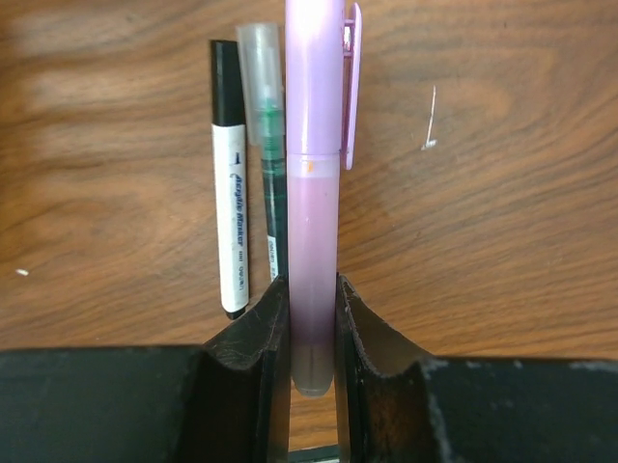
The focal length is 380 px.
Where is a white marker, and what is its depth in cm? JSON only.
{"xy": [228, 105], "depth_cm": 14.7}
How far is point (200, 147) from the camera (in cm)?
16.1
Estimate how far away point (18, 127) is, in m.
0.16
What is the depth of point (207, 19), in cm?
14.1
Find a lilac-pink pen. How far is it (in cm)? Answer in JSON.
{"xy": [323, 40], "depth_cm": 8.8}
